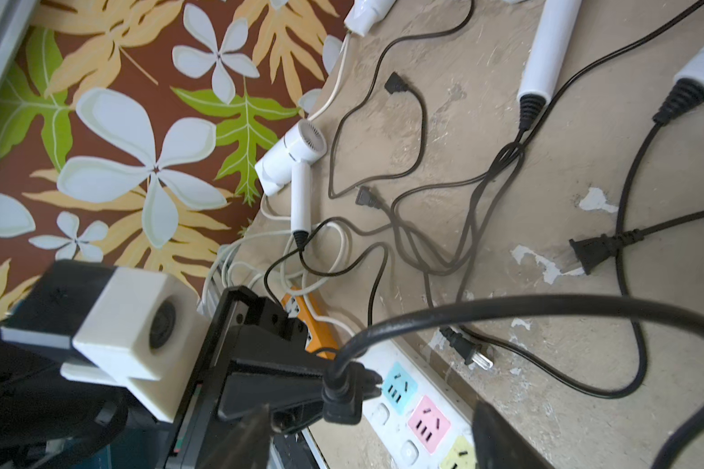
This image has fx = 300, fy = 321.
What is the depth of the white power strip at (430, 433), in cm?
28.4
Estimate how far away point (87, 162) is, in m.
0.511
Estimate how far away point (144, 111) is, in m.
0.533
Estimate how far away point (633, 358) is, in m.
0.223
